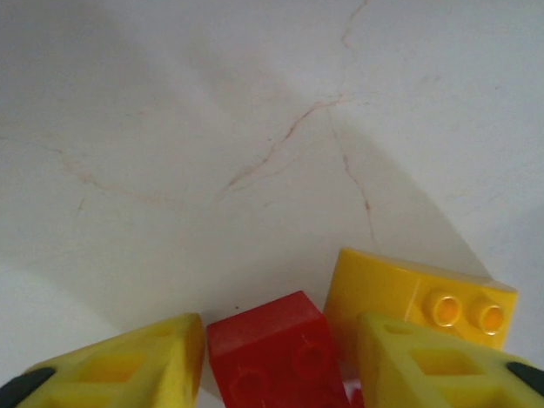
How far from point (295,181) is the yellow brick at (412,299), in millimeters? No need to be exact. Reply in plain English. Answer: 46 mm
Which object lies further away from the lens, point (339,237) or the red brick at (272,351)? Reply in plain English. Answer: Point (339,237).
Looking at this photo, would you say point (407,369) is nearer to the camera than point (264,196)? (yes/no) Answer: yes
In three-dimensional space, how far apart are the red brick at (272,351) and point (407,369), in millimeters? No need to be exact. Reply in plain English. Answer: approx 33 mm
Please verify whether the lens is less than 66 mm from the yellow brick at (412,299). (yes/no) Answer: no
